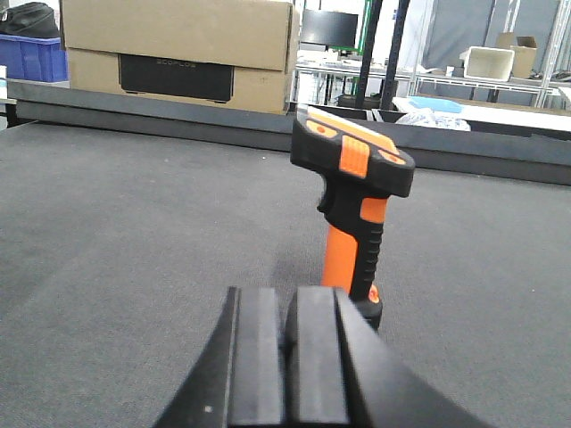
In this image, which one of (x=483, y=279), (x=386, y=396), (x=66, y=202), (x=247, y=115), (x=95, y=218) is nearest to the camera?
(x=386, y=396)

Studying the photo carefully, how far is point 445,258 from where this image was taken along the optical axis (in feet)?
1.770

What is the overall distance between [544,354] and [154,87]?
34.51 inches

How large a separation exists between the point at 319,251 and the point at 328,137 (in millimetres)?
237

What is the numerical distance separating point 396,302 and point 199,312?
192 millimetres

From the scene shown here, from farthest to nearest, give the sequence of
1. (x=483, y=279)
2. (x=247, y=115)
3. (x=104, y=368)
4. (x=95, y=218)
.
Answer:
(x=247, y=115), (x=95, y=218), (x=483, y=279), (x=104, y=368)

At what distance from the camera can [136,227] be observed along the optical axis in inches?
21.32

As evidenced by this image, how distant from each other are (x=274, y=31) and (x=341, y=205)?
2.206 feet

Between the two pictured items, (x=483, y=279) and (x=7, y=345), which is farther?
(x=483, y=279)

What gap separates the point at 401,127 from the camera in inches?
35.59

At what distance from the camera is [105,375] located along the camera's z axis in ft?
1.031

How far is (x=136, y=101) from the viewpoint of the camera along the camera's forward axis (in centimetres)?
96.5

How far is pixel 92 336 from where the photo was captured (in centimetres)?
35.1

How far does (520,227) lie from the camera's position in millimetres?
659

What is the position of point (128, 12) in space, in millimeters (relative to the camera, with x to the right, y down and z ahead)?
(-325, -393, 921)

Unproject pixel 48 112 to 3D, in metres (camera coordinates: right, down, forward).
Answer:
(-0.535, -0.201, 1.002)

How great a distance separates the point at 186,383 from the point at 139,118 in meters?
0.976

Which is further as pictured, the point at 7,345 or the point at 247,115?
the point at 247,115

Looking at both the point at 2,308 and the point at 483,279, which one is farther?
the point at 483,279

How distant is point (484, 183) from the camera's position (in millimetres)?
864

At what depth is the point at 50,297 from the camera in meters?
0.393

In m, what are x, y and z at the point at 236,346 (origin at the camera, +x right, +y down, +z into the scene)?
(-0.010, 0.030, 0.092)

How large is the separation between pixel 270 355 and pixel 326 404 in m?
0.016
